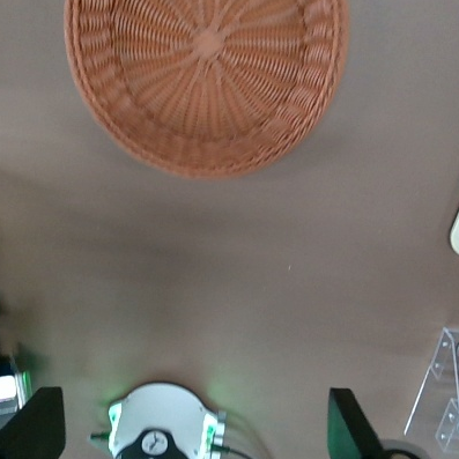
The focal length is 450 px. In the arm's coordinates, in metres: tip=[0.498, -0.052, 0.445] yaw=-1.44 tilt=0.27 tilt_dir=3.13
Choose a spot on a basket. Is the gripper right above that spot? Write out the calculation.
Basket: pixel (208, 68)
Where the gripper would land: (234, 148)
Offset right in the image ≈ -0.030 m
Offset up in the image ≈ 0.089 m
Image right, in the arm's axes = (cos(yaw), sin(yaw)) = (cos(-1.44), sin(-1.44)) = (0.130, -0.991)
Image up, in the arm's axes = (-sin(yaw), cos(yaw)) = (0.991, 0.130)
Move = offset right * image right + offset up * image up = -0.030 * (0.130, -0.991) + 0.089 * (0.991, 0.130) = (0.084, 0.041) m
Target = tip + move = (0.498, -0.052) + (0.084, 0.041) = (0.582, -0.011) m
Length of the move = sqrt(0.084^2 + 0.041^2) = 0.093 m
Lined up (within 0.02 m)? 0.093 >= 0.02, so no
